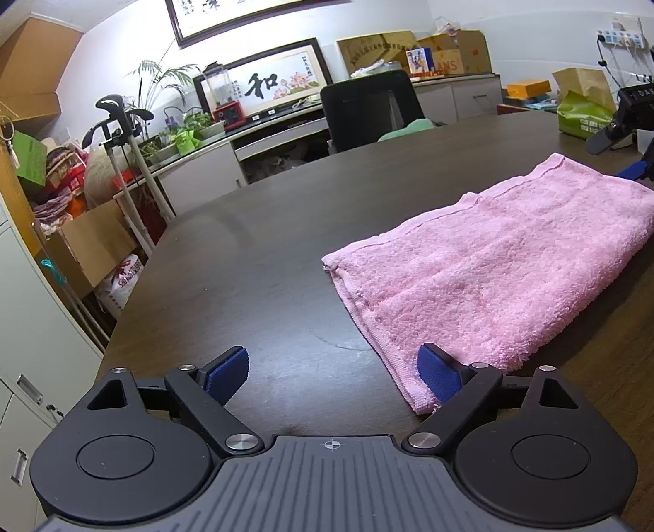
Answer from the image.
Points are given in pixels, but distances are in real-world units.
distance the spot at (347, 169) and the spot at (592, 300) Answer: About 16.4 inches.
Compute the norm of the vector from the spot at (326, 400) to the spot at (418, 61). Answer: About 80.2 inches.
Estimate how far from the lens the spot at (539, 49) is. Answer: About 40.7 inches.
Of the spot at (418, 61) and the spot at (592, 300), is the latter farther from the camera? Return a boolean. Answer: False
Taking 44 inches as the threshold, is the spot at (347, 169) beyond it from the camera? Return a boolean. Answer: False
what's the real distance the spot at (247, 410) to the spot at (198, 329) Answer: About 4.1 inches.
what is distance of the spot at (326, 400) to the camera Answer: About 6.2 inches.
